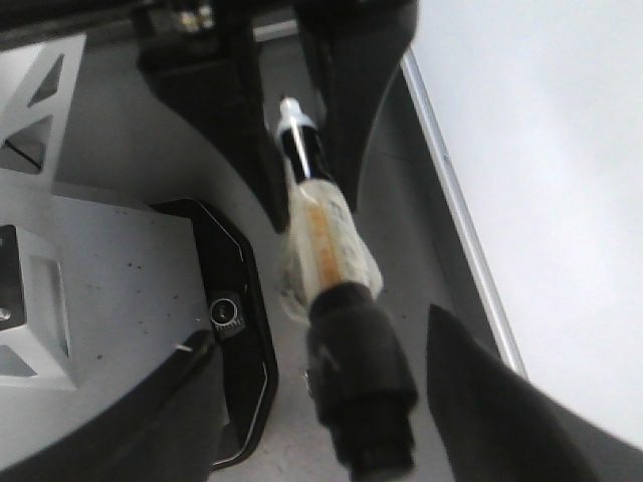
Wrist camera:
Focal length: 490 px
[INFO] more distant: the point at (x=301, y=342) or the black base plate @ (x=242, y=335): The point at (x=301, y=342).
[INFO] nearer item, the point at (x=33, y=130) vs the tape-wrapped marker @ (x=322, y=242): The tape-wrapped marker @ (x=322, y=242).
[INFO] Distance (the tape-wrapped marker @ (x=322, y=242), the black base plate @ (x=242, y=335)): 83.8cm.
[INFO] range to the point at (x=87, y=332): 56.3cm.
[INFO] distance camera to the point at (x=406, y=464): 8.8cm.
